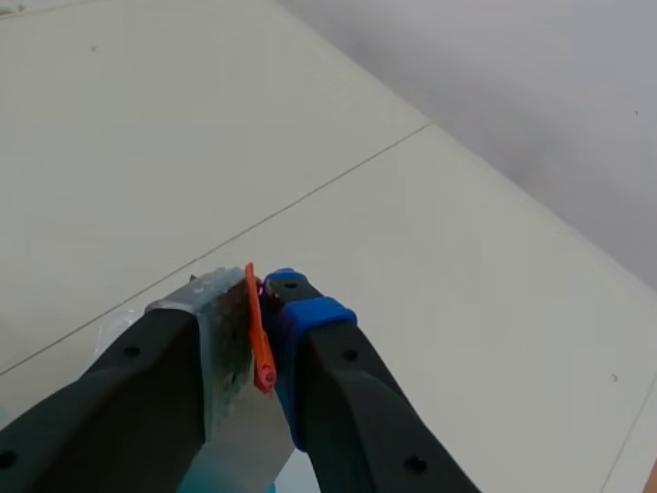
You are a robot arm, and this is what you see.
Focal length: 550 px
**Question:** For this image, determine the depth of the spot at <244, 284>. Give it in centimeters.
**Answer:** The depth is 12.4 centimeters.

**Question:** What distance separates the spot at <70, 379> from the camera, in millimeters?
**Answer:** 250 millimeters, roughly.

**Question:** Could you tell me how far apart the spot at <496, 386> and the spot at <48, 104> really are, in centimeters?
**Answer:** Around 33.9 centimeters.

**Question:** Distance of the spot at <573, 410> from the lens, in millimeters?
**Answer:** Close to 332 millimeters.

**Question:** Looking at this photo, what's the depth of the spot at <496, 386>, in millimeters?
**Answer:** Looks like 326 millimeters.

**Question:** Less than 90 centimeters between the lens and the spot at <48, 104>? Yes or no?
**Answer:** yes

